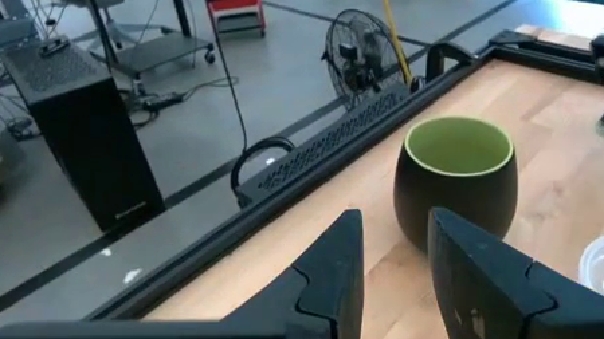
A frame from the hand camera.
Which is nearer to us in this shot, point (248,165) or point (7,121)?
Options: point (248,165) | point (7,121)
point (248,165)
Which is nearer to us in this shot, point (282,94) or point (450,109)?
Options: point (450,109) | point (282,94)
point (450,109)
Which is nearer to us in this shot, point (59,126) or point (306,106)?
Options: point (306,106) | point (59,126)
point (59,126)
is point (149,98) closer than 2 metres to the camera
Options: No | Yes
No
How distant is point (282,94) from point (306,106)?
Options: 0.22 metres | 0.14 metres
0.22 metres
